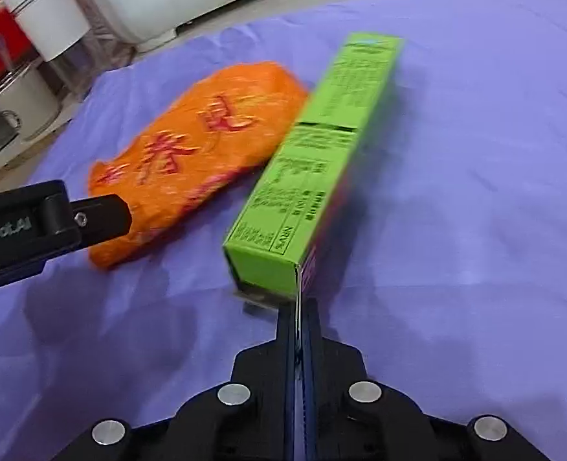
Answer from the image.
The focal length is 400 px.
> whether the green carton seen at (322,163) is farther from the viewer than the orange bag seen at (199,156)
No
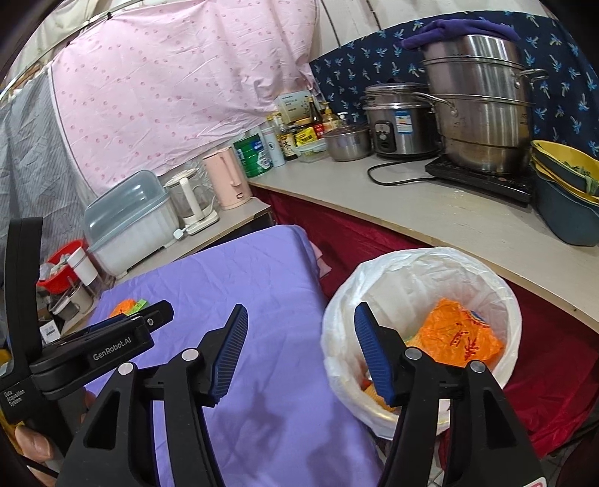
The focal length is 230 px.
> whether the orange wrapper seen at (457,337) is farther from the viewer than the white-lined trash bin seen at (389,285)
No
